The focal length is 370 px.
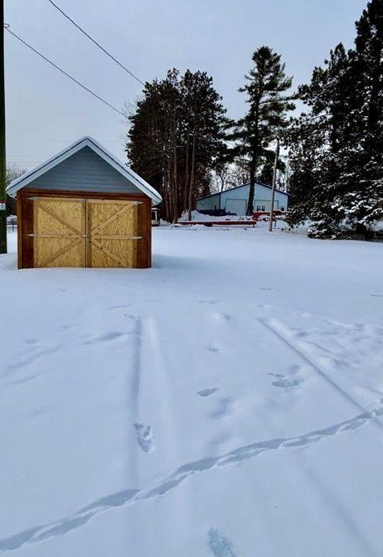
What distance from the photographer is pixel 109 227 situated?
8886 millimetres

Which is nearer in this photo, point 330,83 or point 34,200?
point 34,200

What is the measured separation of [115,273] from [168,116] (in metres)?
26.7

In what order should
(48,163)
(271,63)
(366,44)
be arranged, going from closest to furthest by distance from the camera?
(48,163) → (366,44) → (271,63)

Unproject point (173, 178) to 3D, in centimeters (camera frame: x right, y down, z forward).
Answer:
(-168, -906, 3310)

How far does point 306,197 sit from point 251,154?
1271cm

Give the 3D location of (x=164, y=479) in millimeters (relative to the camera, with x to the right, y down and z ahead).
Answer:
(-141, 1062, 1961)

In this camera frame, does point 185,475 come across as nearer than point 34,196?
Yes

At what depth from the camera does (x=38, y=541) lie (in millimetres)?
1590

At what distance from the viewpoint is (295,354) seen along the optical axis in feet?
12.4

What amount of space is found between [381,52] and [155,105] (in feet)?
57.8

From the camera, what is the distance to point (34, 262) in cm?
860

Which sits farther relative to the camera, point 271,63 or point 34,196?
point 271,63

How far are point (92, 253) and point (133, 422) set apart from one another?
6886mm

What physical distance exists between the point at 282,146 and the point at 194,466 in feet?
83.2

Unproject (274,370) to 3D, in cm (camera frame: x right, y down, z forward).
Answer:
(76, 85, 339)

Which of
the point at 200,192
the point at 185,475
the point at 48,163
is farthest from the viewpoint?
the point at 200,192

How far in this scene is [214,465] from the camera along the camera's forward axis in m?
2.07

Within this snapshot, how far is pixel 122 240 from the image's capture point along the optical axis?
9.00m

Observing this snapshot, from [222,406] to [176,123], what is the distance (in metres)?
32.5

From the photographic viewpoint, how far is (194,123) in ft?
104

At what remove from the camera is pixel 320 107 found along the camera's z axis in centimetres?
2255

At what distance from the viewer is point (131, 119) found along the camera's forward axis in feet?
111
